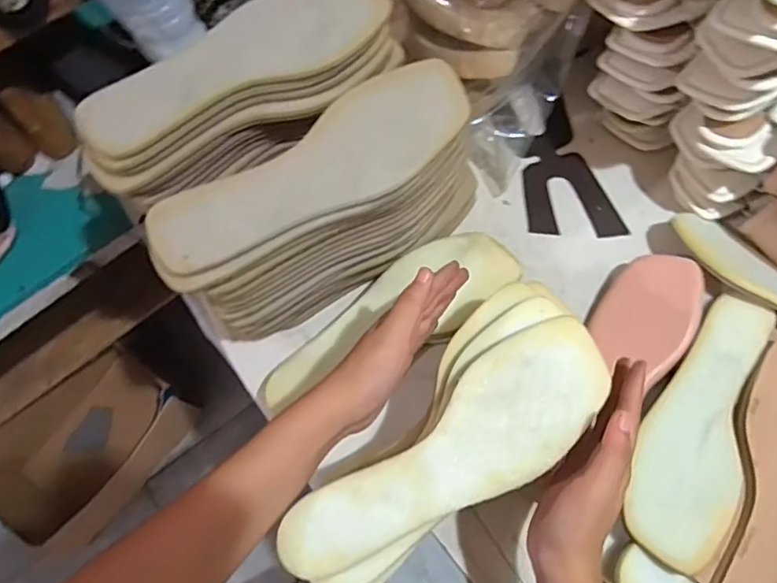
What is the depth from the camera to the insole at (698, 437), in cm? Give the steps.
Opposite edges: (727, 293), (668, 569)
Physical span across the line of sight ~ 22.6 cm
Apparent span = sqrt((727 - 668)**2 + (569 - 293)**2) = 282 px
Focal length ~ 580 px
Depth = focal length * physical span / apparent span = 580 * 22.6 / 282 = 46.5 cm
